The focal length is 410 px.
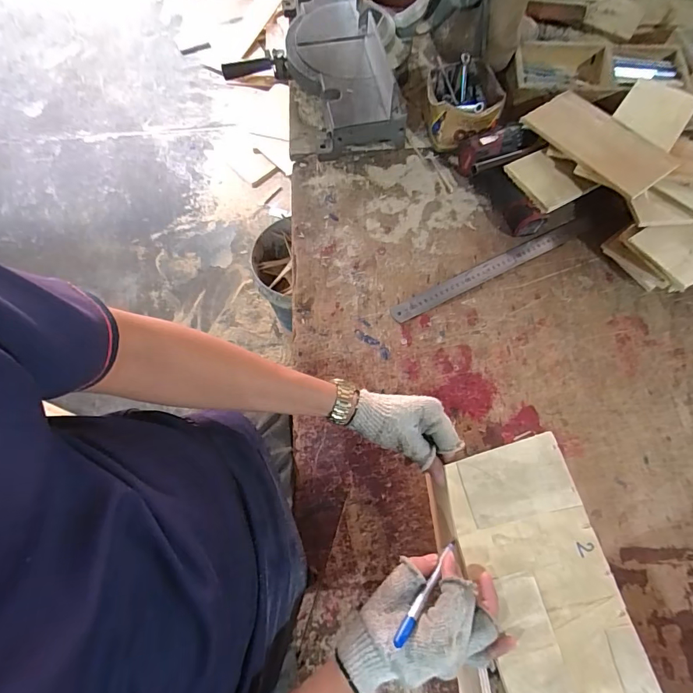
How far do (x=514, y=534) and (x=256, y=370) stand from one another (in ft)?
1.06

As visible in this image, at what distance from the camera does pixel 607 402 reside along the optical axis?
596 mm

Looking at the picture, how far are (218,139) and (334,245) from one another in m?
1.38

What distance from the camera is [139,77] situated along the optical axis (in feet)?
6.15

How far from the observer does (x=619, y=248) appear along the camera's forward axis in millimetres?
659

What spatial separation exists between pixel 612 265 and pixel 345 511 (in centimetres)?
56.8

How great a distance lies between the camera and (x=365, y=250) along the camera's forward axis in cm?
70.0

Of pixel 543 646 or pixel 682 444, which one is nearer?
pixel 543 646

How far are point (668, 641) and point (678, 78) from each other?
0.87 metres

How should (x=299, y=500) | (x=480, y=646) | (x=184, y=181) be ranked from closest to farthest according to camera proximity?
1. (x=480, y=646)
2. (x=299, y=500)
3. (x=184, y=181)

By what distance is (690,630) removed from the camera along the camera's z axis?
488 mm

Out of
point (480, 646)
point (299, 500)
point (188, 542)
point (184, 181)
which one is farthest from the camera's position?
point (184, 181)

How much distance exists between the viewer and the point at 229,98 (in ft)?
6.00

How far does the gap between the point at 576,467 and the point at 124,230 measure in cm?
170.4

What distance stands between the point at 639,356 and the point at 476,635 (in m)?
0.47

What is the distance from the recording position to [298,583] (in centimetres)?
43.7

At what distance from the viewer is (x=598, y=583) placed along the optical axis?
1.354 feet

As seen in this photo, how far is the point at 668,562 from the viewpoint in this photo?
515 millimetres

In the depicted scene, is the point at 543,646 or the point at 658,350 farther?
the point at 658,350

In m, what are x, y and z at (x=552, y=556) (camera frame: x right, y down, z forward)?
(0.213, 0.218, 0.424)

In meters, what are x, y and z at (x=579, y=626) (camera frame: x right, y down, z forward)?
(0.228, 0.275, 0.399)

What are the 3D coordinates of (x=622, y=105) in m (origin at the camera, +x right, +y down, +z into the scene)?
(0.455, -0.397, 0.704)

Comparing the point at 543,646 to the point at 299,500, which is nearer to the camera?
the point at 543,646
